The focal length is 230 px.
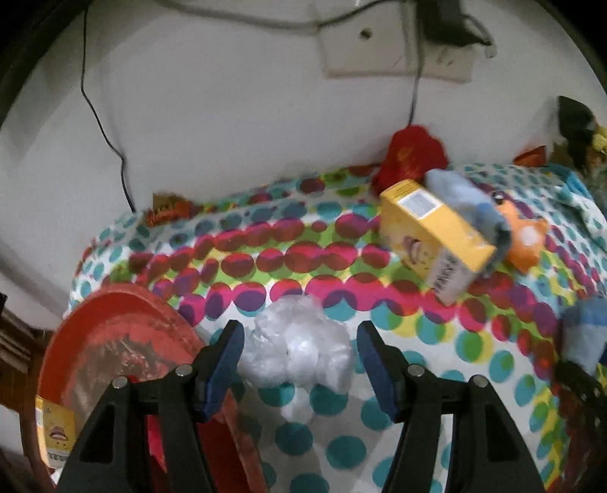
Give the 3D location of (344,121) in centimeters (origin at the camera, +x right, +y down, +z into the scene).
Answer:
(4.7, -14.6, 20.8)

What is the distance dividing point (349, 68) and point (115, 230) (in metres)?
0.350

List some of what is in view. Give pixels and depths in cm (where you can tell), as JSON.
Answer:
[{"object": "blue sock", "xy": [467, 205], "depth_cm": 12.3}, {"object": "dotted tablecloth", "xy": [342, 417], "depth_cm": 11.9}, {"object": "crumpled clear plastic bag", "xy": [300, 349]}]

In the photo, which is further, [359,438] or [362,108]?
[362,108]

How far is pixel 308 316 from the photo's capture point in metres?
0.131

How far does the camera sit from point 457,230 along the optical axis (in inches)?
4.82

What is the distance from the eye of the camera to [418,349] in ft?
0.436

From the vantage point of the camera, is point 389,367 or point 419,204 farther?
point 419,204

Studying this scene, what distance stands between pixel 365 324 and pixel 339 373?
0.029m

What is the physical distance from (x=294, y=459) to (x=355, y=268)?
14.7cm

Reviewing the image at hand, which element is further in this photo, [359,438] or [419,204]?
[419,204]

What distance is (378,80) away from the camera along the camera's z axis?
0.552ft

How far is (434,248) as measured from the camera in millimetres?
131

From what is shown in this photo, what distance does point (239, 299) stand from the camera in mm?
181

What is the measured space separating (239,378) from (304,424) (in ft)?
0.179

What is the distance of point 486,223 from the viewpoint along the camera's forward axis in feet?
0.358

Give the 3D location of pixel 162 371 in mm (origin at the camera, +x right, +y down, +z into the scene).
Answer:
(-115, 93, 155)

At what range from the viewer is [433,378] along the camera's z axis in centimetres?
6.6
